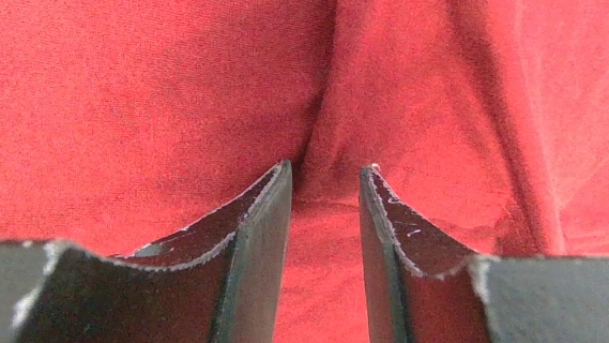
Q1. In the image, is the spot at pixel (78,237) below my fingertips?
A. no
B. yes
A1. B. yes

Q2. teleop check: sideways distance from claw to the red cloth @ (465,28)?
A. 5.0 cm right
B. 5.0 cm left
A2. A. 5.0 cm right

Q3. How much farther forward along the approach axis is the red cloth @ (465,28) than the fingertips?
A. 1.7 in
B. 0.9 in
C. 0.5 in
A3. A. 1.7 in

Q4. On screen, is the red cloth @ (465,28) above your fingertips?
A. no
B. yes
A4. B. yes

